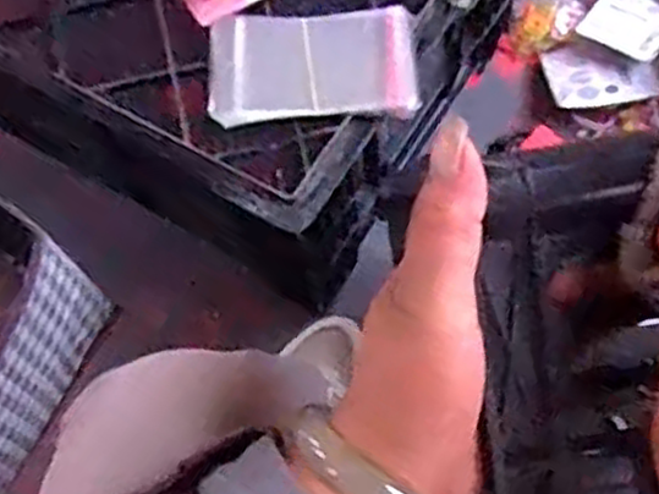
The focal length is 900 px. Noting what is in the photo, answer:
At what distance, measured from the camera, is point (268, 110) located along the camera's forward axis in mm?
765

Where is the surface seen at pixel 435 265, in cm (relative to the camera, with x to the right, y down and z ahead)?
(3.2, 0.6, 26.8)

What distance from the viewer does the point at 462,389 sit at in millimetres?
274

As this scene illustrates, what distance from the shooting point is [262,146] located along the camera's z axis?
0.765m

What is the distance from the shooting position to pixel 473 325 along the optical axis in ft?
0.898

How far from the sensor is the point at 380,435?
0.915 feet

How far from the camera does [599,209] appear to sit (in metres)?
0.296

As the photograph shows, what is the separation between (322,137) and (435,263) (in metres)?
0.500

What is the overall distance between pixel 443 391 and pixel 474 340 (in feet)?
0.063

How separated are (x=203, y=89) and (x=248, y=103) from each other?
4.2 centimetres

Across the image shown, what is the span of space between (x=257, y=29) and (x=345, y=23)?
75 millimetres

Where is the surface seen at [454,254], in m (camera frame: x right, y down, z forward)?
(0.038, 0.003, 0.269)

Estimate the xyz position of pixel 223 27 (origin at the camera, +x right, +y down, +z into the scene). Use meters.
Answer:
(-0.087, -0.182, 0.799)

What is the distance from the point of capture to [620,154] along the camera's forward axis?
291 millimetres

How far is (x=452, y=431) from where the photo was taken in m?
0.276

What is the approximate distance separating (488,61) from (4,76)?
502 millimetres

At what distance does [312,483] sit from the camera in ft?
0.923

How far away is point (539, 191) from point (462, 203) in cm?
3.6
